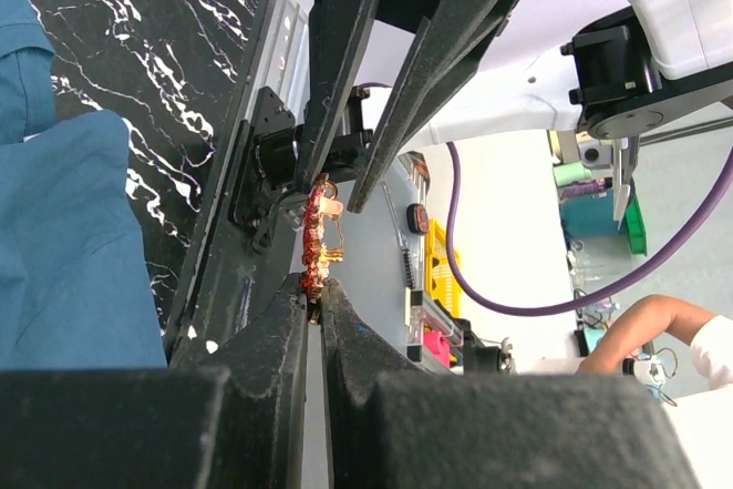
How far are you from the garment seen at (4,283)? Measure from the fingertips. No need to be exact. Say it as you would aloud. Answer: twenty-two centimetres
